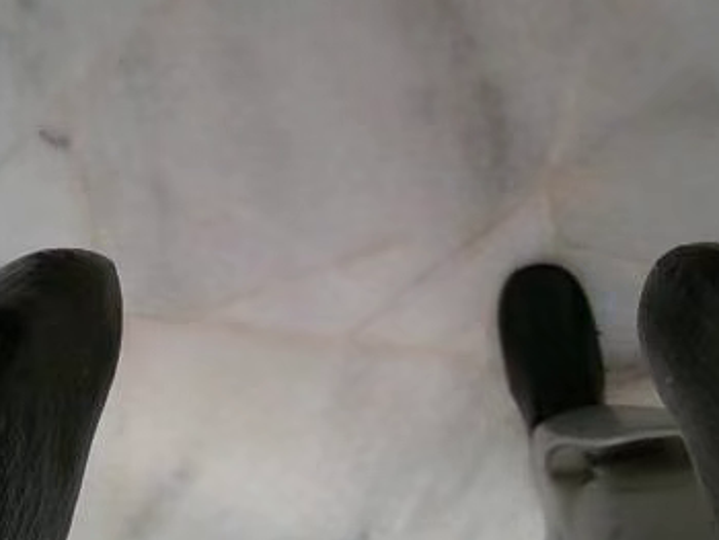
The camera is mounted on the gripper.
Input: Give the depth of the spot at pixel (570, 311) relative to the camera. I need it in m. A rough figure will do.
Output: Approximately 0.64 m.
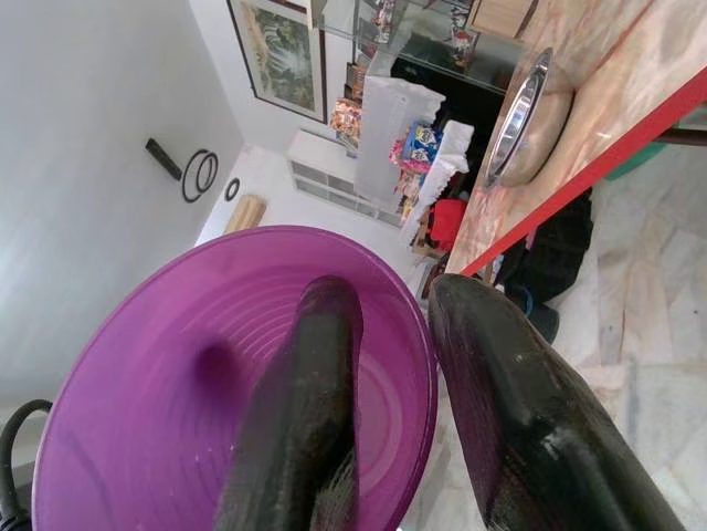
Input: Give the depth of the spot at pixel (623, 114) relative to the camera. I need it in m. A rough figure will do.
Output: Approximately 0.35 m.
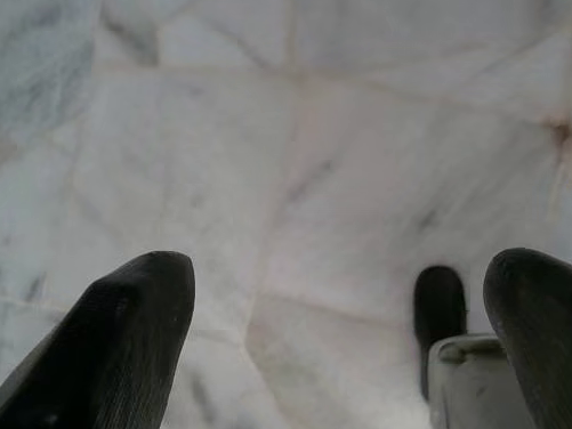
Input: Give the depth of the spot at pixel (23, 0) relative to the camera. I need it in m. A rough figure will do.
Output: Approximately 0.81 m.
